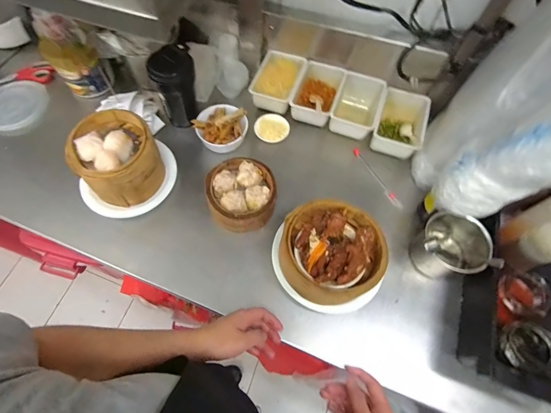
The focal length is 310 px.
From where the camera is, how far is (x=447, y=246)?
0.578 m

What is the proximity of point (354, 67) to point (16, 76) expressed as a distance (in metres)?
0.816

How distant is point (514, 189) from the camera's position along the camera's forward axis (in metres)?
0.442

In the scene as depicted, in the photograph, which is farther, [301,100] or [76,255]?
[76,255]

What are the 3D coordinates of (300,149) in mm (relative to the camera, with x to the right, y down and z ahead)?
(56, -137, 755)

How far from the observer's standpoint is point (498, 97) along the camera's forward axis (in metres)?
0.449

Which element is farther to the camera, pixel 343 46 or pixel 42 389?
pixel 343 46

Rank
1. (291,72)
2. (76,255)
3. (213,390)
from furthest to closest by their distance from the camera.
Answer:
(76,255)
(291,72)
(213,390)

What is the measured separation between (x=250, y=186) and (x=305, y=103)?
0.841ft

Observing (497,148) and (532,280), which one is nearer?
(497,148)

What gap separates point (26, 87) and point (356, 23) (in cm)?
75.8

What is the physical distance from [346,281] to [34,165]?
2.269 feet

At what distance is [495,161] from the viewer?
42.1cm

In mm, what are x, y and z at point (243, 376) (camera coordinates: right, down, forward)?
(-133, 678, 1229)

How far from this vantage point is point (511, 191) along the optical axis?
0.447 meters

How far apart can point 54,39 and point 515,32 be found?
2.644 feet

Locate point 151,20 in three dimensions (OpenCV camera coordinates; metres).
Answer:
(-0.136, -0.203, 0.326)

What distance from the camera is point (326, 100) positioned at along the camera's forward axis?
28.11 inches

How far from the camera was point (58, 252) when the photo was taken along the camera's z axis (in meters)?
0.846

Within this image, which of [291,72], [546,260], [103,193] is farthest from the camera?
[291,72]

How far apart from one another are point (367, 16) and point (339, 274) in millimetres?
518

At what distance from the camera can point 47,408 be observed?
0.178 meters

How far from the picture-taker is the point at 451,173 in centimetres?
50.0
